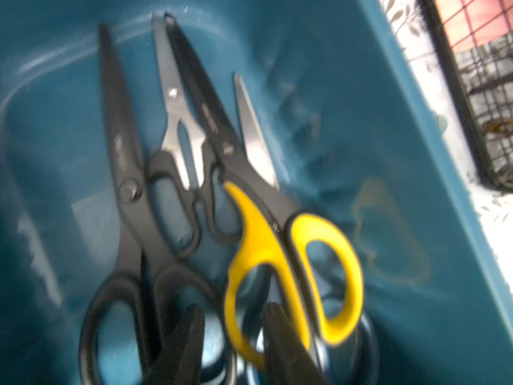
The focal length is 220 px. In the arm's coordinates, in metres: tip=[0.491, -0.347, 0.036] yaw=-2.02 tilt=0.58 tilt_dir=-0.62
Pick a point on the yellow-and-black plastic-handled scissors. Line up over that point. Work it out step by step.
Yellow-and-black plastic-handled scissors: pixel (259, 240)
Spot straight below the gripper: (230, 314)
Error right in the image ~ 0.010 m
Error up in the image ~ 0.030 m
Image right, in the arm's axes = (cos(yaw), sin(yaw)) = (cos(-2.02), sin(-2.02)) = (-0.434, -0.901)
Image up, in the arm's axes = (-sin(yaw), cos(yaw)) = (0.901, -0.434)
Move = error right * image right + error up * image up = 0.010 * (-0.434, -0.901) + 0.030 * (0.901, -0.434) = (0.023, -0.022) m
Goal = tip + move = (0.491, -0.347) + (0.023, -0.022) = (0.514, -0.369) m
Distance to move = sqrt(0.023**2 + (-0.022)**2) = 0.032 m
Lined up already (within 0.02 m)? 0.032 >= 0.02, so no
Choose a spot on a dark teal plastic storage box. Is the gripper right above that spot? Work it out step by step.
Dark teal plastic storage box: pixel (389, 100)
Spot straight below the gripper: (230, 314)
Error right in the image ~ 0.038 m
Error up in the image ~ 0.068 m
Image right, in the arm's axes = (cos(yaw), sin(yaw)) = (cos(-2.02), sin(-2.02)) = (-0.434, -0.901)
Image up, in the arm's axes = (-sin(yaw), cos(yaw)) = (0.901, -0.434)
Move = error right * image right + error up * image up = 0.038 * (-0.434, -0.901) + 0.068 * (0.901, -0.434) = (0.045, -0.064) m
Goal = tip + move = (0.491, -0.347) + (0.045, -0.064) = (0.536, -0.411) m
Distance to move = sqrt(0.045**2 + (-0.064)**2) = 0.078 m
Lined up (within 0.02 m)? 0.078 >= 0.02, so no
